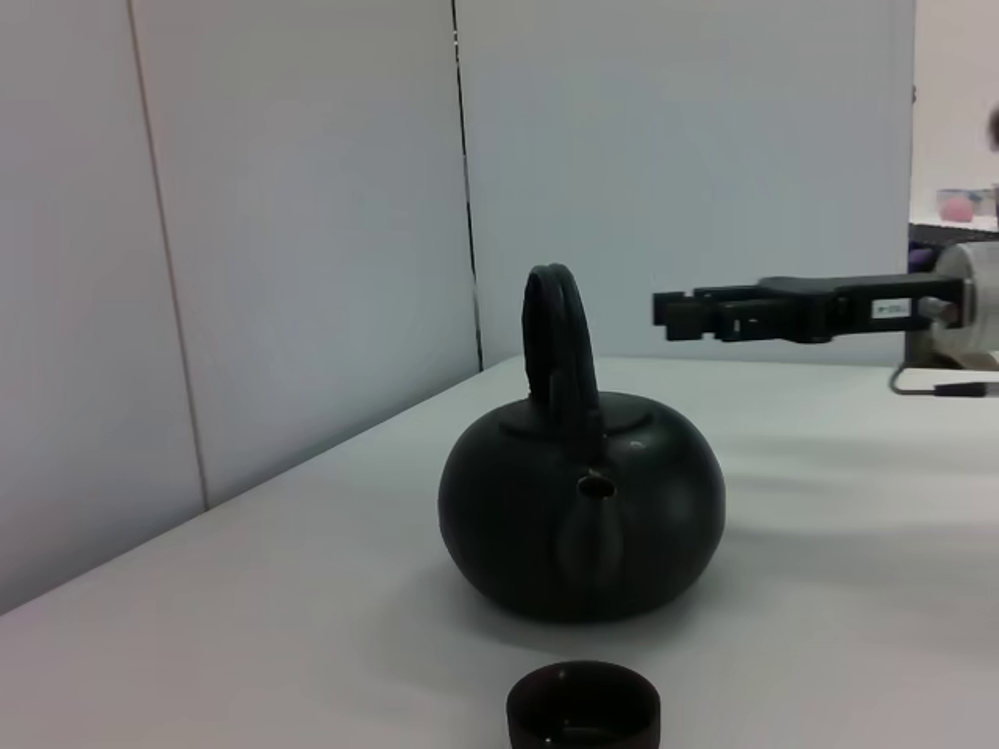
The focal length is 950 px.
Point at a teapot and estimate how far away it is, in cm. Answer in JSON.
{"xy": [583, 521], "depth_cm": 37.7}
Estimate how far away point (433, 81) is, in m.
0.865
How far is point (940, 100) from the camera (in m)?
2.115
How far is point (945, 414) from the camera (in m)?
0.678
